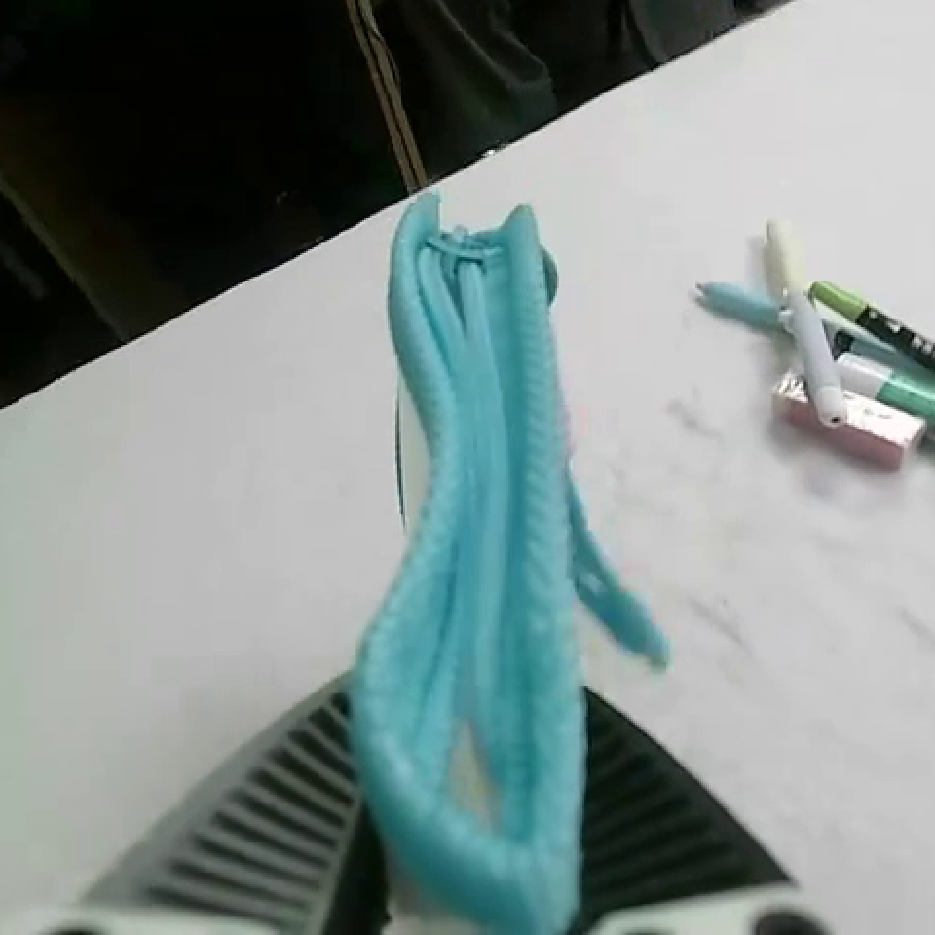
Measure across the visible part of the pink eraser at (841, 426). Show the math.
Actual span ≈ 2.1 cm
Edge pixels: (834, 445), (855, 395)
Span in the image = √((855 - 834)² + (445 - 395)²) = 54 px
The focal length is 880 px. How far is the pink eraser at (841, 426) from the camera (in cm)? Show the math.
Depth = focal length × actual span / span in the image = 880 × 2.1 / 54 = 34.2 cm
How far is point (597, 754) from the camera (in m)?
0.103
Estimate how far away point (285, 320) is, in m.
0.472
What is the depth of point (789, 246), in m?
0.403
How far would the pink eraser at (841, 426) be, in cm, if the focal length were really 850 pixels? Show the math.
Depth = focal length × actual span / span in the image = 850 × 2.1 / 54 = 33.1 cm
